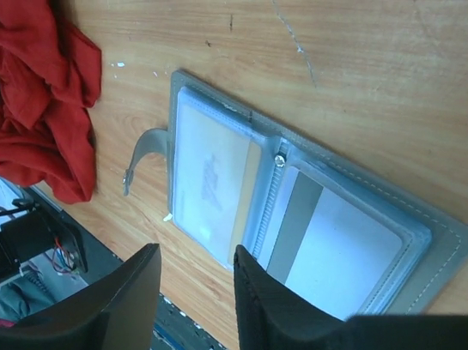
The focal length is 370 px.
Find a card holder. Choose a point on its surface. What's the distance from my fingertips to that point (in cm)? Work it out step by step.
Where the fingertips would meet: at (193, 252), depth ≈ 14.9 cm
Card holder: at (349, 240), depth ≈ 14.7 cm
Forward = object depth - fingertip depth = 14.7 - 14.9 = -0.2 cm
Right of the fingertips ≈ 6.2 cm
Down from the fingertips ≈ -0.5 cm
Total distance = √(forward² + right² + down²) = √((-0.2)² + 6.2² + (-0.5)²) = 6.2 cm
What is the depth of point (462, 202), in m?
0.122
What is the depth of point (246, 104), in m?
0.175
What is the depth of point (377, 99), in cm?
12.8
